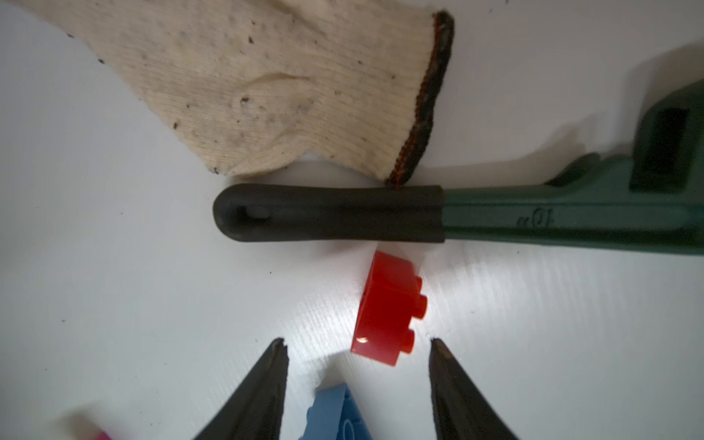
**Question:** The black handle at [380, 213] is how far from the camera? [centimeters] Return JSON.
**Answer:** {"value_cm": 10.3}

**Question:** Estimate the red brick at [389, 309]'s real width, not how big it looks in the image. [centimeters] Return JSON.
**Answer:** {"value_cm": 2.7}

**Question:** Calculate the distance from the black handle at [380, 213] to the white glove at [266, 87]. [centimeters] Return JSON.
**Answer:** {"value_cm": 6.8}

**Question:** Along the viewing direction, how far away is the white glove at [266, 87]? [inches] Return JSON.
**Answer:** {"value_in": 4.0}

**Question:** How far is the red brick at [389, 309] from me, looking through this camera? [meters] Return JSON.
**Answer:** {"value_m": 0.099}

